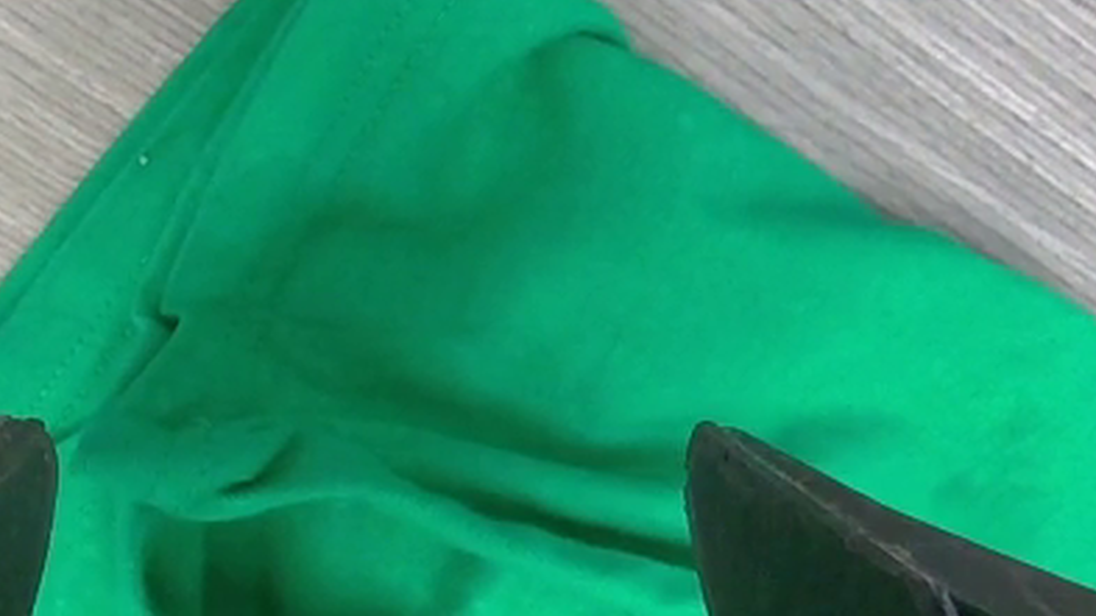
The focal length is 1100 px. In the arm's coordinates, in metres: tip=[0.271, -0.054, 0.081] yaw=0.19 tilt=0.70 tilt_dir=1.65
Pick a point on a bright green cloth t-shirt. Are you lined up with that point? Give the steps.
Bright green cloth t-shirt: pixel (386, 316)
Where the gripper would land, going straight down: (340, 355)
Gap right in the picture ~ 0.009 m
Gap up in the picture ~ 0.008 m
Picture right, in the arm's axes = (cos(yaw), sin(yaw)) = (cos(0.19), sin(0.19)) = (0.982, 0.189)
Picture up, in the arm's axes = (-sin(yaw), cos(yaw)) = (-0.189, 0.982)
Move = gap right * picture right + gap up * picture up = 0.009 * (0.982, 0.189) + 0.008 * (-0.189, 0.982) = (0.007, 0.010) m
Goal = tip + move = (0.271, -0.054) + (0.007, 0.010) = (0.278, -0.044) m
Length of the move = sqrt(0.007**2 + 0.010**2) = 0.012 m
Lined up (within 0.02 m)? 0.012 < 0.02, so yes
